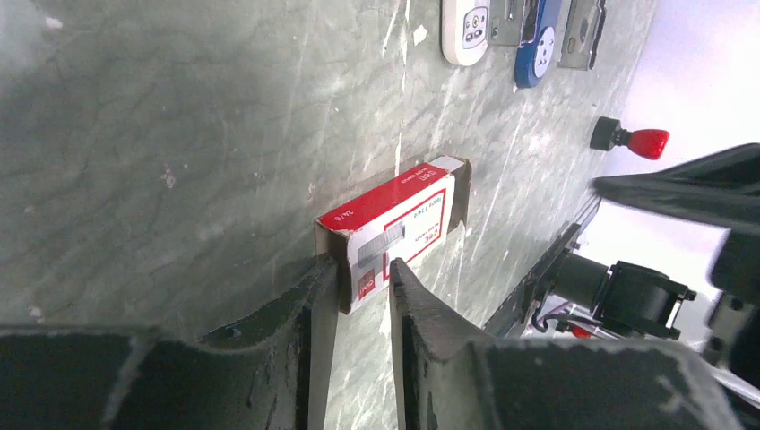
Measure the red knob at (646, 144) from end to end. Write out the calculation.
Actual size ≈ 3.3 cm
Endpoints: (642, 157), (652, 129)
Size in pixels = √((652 - 642)² + (157 - 129)²) = 30 px
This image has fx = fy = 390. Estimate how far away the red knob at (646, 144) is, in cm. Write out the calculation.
Distance from the camera = focal length × actual size / size in pixels = 390 × 3.3 / 30 = 42.9 cm
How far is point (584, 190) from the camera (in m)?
0.568
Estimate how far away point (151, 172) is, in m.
0.089
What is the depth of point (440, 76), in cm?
16.8
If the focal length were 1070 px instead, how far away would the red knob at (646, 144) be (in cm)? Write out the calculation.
Distance from the camera = focal length × actual size / size in pixels = 1070 × 3.3 / 30 = 117.7 cm
